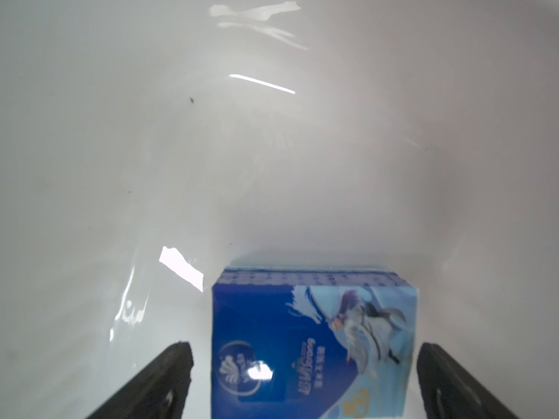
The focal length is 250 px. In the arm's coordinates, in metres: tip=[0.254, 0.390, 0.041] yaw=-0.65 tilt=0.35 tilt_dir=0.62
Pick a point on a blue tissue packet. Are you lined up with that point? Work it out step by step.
Blue tissue packet: at (313, 340)
Going straight down, the gripper lands at: (307, 358)
Error right in the picture ≈ 0.002 m
Error up in the picture ≈ 0.008 m
Picture right, in the arm's axes = (cos(yaw), sin(yaw)) = (cos(-0.65), sin(-0.65)) = (0.796, -0.605)
Picture up, in the arm's axes = (-sin(yaw), cos(yaw)) = (0.605, 0.796)
Move = error right × picture right + error up × picture up = 0.002 × (0.796, -0.605) + 0.008 × (0.605, 0.796) = (0.006, 0.005) m
New position = tip + move = (0.254, 0.390) + (0.006, 0.005) = (0.260, 0.395) m
Distance to move = √(0.006² + 0.005²) = 0.008 m
Lined up (within 0.02 m)? 0.008 < 0.02, so yes
